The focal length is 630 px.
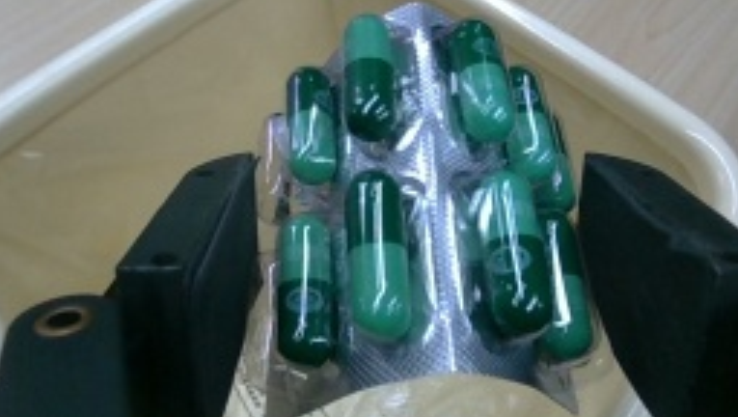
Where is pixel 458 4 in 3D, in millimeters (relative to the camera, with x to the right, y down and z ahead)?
(27, -62, 186)

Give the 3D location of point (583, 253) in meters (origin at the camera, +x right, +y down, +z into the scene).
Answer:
(0.033, 0.007, 0.098)

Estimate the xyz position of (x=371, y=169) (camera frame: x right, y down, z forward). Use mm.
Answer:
(0, -6, 94)

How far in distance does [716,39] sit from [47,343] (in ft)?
1.398

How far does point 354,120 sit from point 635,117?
103 millimetres

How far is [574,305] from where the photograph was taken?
0.298 ft

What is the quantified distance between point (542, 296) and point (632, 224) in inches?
0.60

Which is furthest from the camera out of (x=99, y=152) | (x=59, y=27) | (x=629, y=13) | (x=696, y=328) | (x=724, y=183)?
(x=629, y=13)

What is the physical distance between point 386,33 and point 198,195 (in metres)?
0.048

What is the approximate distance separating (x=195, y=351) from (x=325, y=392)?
2.3 centimetres

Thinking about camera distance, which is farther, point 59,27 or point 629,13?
point 629,13

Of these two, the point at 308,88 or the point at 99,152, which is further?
the point at 99,152

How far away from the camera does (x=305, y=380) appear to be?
3.53 inches

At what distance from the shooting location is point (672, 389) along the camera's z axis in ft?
0.254

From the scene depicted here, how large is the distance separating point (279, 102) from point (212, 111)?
3.3 cm

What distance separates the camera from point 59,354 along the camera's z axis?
62mm

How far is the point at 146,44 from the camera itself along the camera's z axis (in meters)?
0.170

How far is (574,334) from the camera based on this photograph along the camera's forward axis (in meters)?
0.089

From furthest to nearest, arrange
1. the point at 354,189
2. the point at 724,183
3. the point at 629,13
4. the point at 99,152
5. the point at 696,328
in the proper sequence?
the point at 629,13 → the point at 99,152 → the point at 724,183 → the point at 354,189 → the point at 696,328

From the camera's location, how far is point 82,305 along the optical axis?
0.225 feet

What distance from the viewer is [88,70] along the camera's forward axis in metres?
0.160

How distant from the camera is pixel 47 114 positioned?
0.517 feet

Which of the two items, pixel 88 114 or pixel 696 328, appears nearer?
pixel 696 328
